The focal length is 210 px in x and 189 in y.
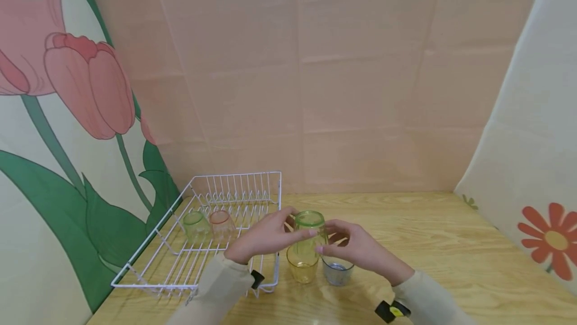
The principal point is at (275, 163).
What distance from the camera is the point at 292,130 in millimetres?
676

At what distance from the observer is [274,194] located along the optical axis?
78.8 centimetres

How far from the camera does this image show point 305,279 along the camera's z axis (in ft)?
1.604

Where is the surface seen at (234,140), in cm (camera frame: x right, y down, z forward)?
(-13.6, -8.4, 70.8)

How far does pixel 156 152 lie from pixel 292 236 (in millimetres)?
608

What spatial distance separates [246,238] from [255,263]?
0.268 m

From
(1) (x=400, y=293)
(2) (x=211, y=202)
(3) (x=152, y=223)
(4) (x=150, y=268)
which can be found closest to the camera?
(1) (x=400, y=293)

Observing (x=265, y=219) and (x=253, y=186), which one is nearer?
(x=265, y=219)

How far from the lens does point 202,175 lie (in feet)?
2.640

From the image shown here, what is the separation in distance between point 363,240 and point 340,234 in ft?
0.253

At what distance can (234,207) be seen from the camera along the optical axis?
0.772m

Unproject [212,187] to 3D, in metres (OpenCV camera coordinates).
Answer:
(-0.240, 0.103, 0.816)

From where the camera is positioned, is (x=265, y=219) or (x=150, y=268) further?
(x=150, y=268)

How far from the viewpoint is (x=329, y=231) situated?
0.447 metres

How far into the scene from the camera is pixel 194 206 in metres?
0.825

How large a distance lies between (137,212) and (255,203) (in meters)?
0.367

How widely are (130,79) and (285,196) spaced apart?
25.58 inches

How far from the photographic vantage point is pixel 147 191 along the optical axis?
2.225 ft

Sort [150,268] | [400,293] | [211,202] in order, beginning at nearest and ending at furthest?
[400,293]
[150,268]
[211,202]

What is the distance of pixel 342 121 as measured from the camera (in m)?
0.648

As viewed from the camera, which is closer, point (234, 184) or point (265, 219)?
point (265, 219)

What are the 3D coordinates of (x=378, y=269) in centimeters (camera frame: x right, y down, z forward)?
(16.6, 18.8, 34.3)

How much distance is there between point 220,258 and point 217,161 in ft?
1.594
